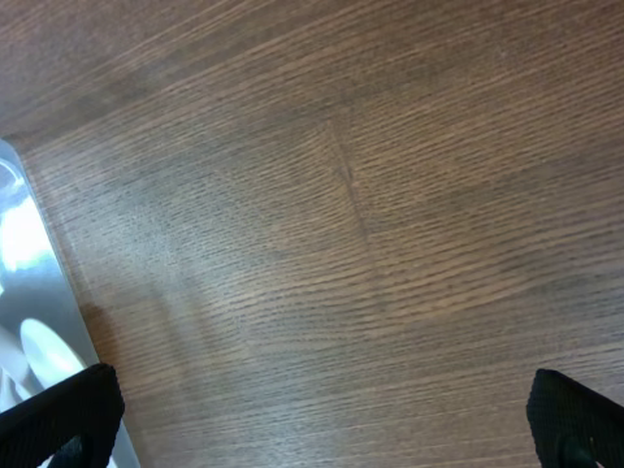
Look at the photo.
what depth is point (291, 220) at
20.3 centimeters
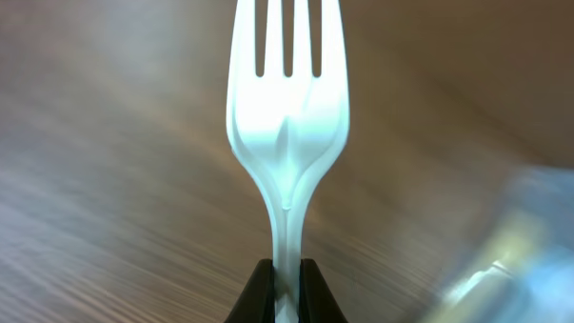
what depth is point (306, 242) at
23.5 centimeters
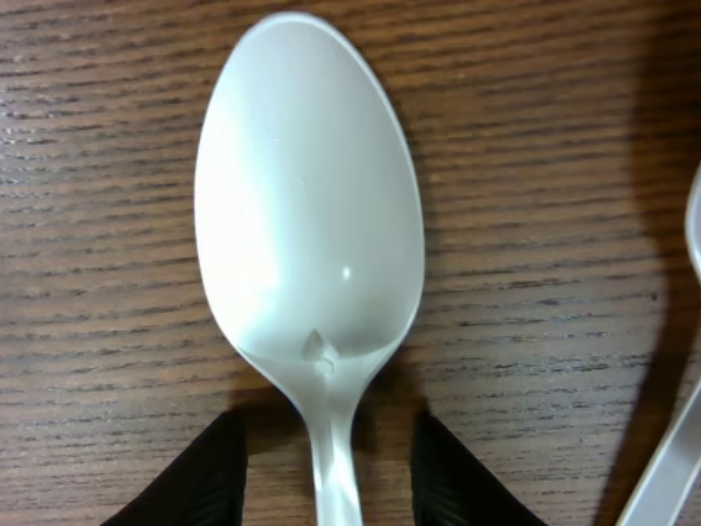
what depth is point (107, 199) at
7.8 centimeters
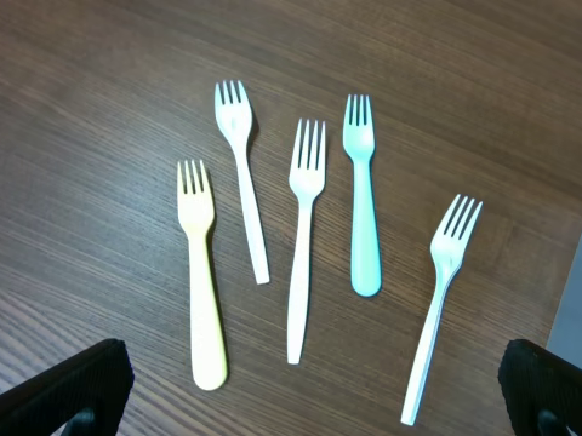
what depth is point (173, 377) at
26.8 centimeters
